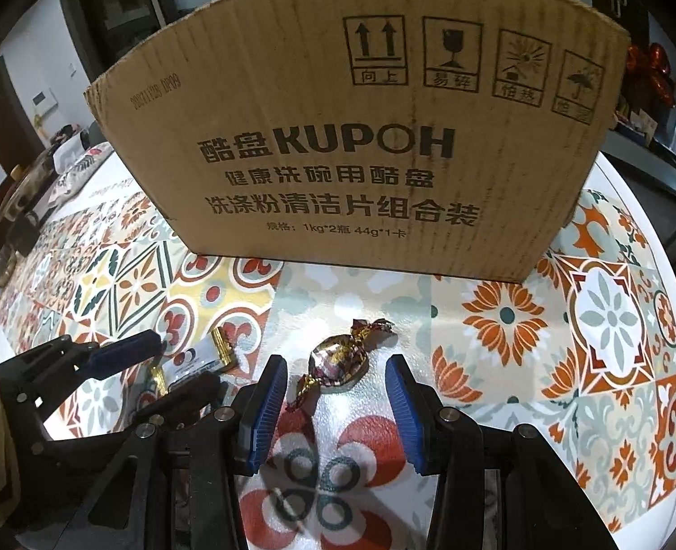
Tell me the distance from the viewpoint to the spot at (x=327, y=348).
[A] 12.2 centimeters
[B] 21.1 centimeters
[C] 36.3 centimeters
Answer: A
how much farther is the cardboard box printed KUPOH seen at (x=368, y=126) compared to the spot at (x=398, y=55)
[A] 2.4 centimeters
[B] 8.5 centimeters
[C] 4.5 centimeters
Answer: A
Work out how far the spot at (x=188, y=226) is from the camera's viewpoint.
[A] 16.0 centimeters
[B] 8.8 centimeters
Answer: A
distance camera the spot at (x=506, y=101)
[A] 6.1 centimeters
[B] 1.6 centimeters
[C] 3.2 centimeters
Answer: A
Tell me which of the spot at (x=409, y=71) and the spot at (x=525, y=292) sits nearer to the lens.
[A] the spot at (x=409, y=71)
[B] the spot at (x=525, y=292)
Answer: A
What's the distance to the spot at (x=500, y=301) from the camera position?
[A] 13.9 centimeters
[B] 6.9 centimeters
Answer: A
